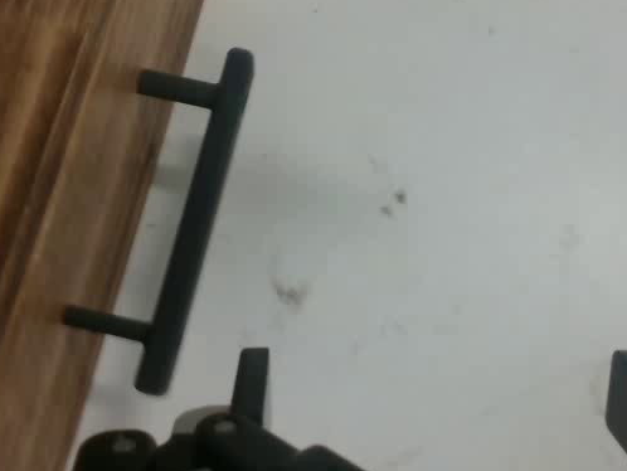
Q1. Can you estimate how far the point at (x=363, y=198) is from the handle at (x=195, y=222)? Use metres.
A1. 0.119 m

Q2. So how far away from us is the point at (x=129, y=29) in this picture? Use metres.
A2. 0.361 m

